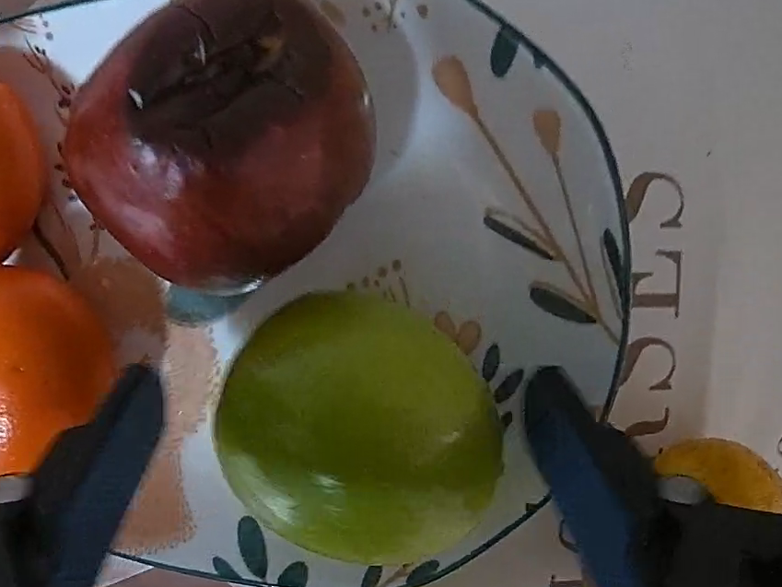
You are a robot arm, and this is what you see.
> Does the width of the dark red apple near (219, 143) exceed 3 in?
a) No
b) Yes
a)
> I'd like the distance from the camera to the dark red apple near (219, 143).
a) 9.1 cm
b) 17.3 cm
a)
